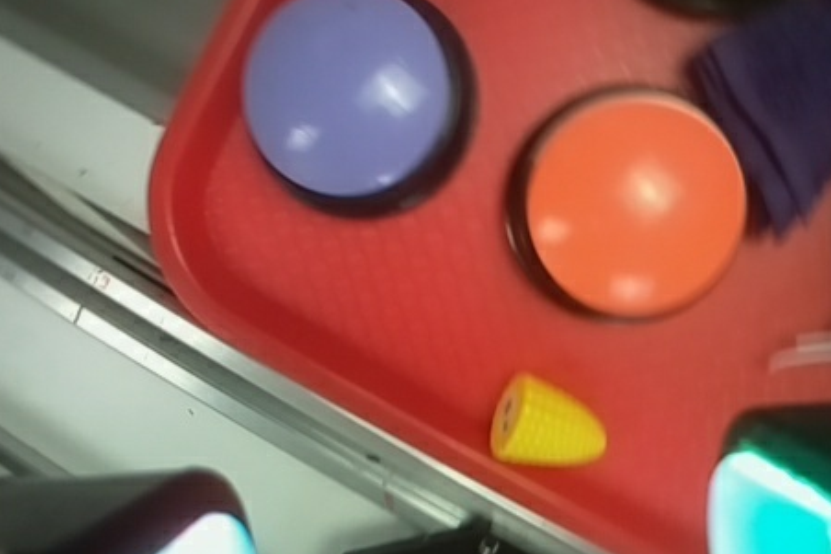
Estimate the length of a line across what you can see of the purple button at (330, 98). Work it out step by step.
Actual size ≈ 8.0 cm
Edge pixels: (243, 98), (471, 98)
Size in pixels = 471 − 243 = 228 px
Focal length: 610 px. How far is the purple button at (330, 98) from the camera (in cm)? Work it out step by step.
Depth = focal length × actual size ÷ size in pixels = 610 × 8.0 ÷ 228 = 21.4 cm
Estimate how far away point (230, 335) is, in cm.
23.5
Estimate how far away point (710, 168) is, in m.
0.197
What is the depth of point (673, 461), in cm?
23.9
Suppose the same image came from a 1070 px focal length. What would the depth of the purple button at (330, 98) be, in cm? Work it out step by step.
Depth = focal length × actual size ÷ size in pixels = 1070 × 8.0 ÷ 228 = 37.5 cm
